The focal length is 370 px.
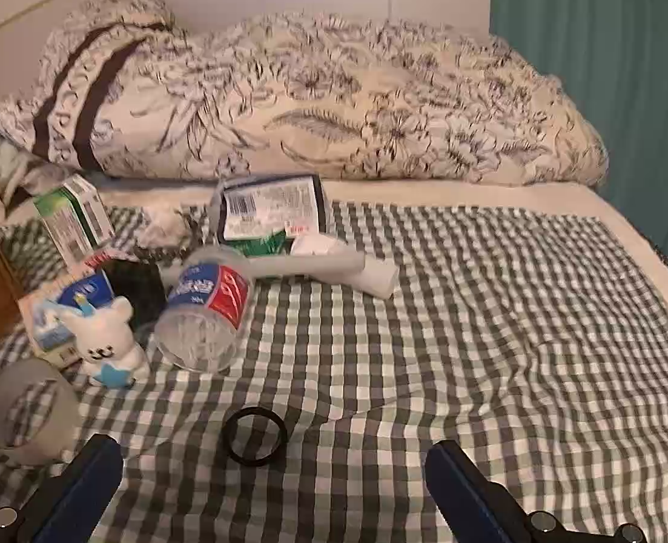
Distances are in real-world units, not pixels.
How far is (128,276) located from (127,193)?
13.39 inches

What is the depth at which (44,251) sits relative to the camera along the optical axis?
0.40 m

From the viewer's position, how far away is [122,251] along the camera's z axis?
0.38 m

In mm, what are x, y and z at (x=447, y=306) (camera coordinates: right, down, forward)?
(103, 28, 325)

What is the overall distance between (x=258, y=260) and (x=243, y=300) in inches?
2.02

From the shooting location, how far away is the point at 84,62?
0.44 meters

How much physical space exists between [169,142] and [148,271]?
0.27 metres

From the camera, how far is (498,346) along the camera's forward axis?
0.29 m

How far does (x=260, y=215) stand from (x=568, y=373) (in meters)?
0.34

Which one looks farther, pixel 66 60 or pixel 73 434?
pixel 66 60

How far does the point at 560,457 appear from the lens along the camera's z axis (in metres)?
0.20

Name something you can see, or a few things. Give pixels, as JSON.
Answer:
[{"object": "small black ring", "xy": [256, 434]}]

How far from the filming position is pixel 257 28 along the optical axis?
0.60 m

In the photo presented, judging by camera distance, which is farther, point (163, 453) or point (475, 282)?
point (475, 282)

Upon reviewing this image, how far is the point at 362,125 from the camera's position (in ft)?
1.67

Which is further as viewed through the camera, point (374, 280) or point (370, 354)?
point (374, 280)

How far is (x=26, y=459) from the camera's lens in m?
0.17

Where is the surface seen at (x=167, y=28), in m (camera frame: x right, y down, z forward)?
(-0.366, -0.620, 0.711)
